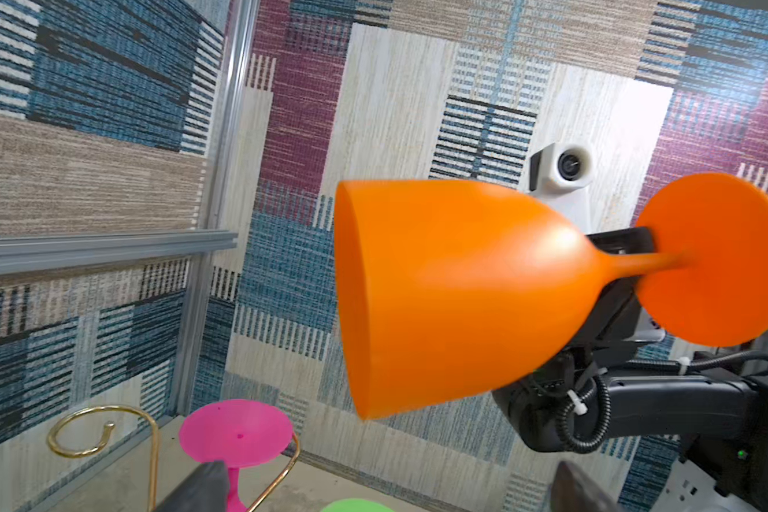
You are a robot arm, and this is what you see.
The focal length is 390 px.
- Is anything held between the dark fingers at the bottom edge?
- Nothing that can be seen
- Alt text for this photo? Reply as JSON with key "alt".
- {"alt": "An orange plastic goblet on its side in front of a black robot arm, with a pink goblet-like item and gold curled wire below and patterned carpet-like walls behind"}
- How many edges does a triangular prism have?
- Nine
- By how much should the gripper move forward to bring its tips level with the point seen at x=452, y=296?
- roughly 4.1 cm
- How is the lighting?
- Bright and fairly even
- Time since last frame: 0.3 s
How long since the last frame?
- 0.3 s
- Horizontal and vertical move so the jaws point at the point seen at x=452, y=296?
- 2.2 cm to the right, 2.5 cm up
